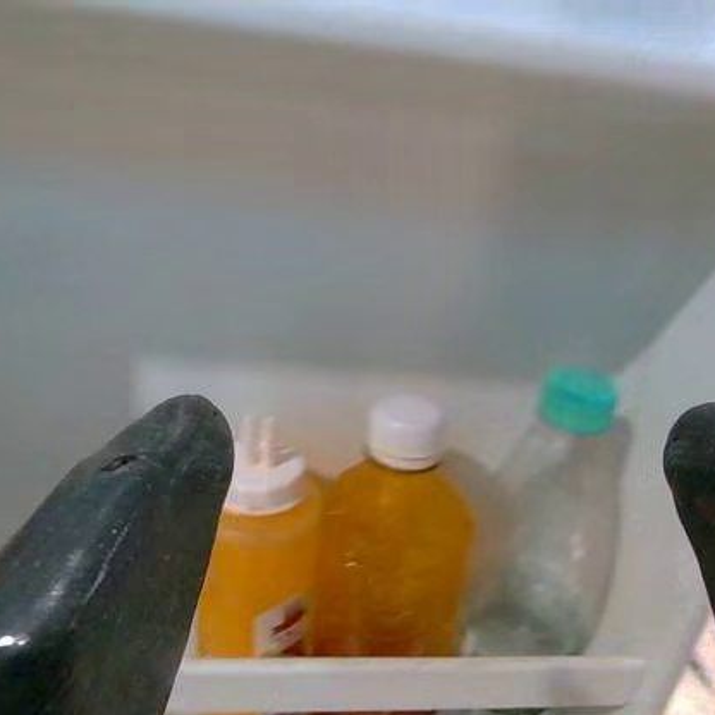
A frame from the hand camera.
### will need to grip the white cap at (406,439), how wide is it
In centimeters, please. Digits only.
2.6

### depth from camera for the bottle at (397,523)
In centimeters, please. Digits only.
25.5

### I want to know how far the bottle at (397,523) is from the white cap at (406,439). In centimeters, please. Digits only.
3.5

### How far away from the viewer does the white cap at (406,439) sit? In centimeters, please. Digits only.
24.1

